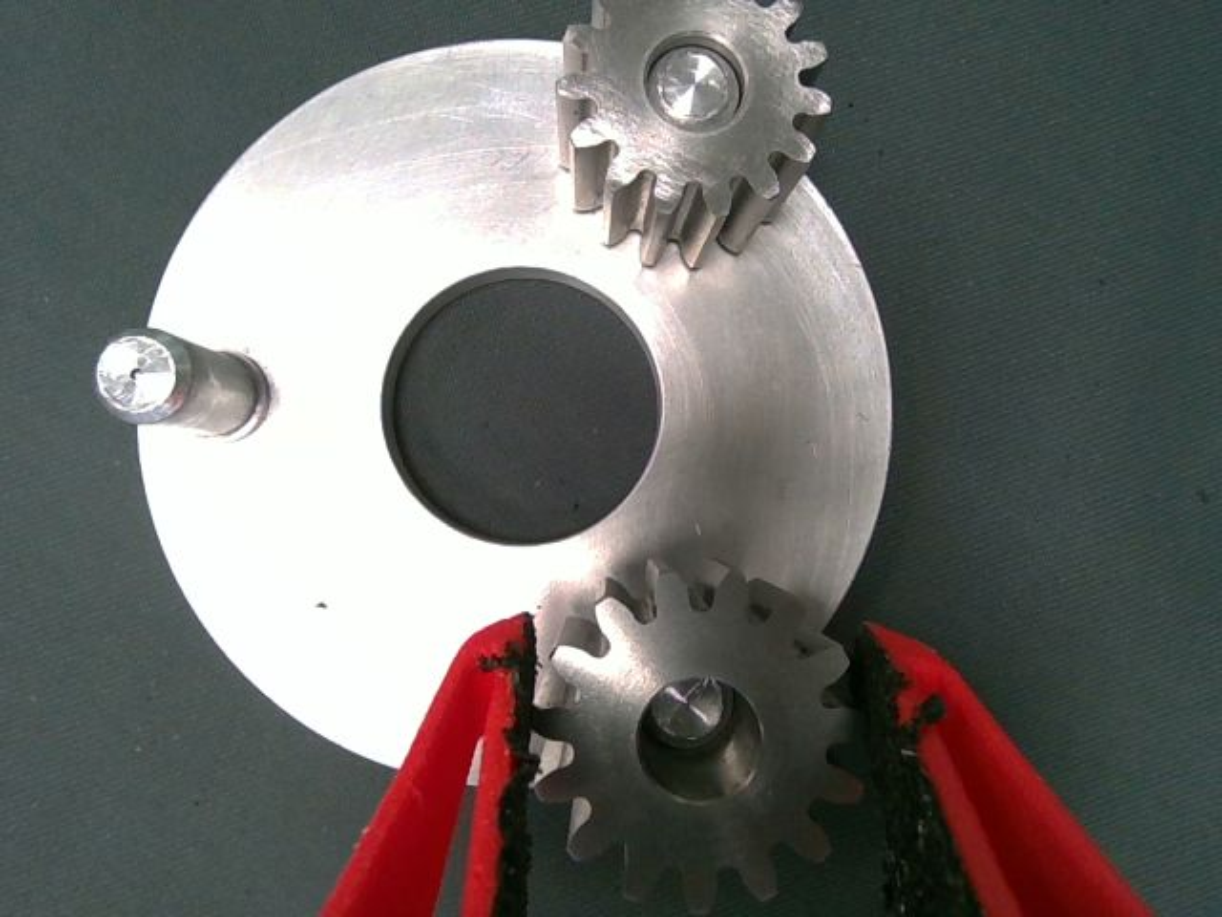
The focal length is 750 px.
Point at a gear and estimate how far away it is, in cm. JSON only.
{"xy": [701, 726], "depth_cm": 9.5}
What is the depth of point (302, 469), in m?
0.130
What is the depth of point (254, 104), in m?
0.139
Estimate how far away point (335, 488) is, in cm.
13.0
